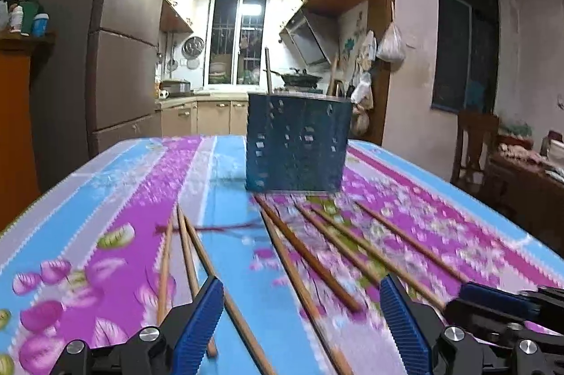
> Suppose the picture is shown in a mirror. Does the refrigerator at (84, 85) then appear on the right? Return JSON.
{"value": "yes"}
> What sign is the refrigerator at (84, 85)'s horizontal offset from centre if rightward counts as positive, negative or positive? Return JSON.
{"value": "negative"}
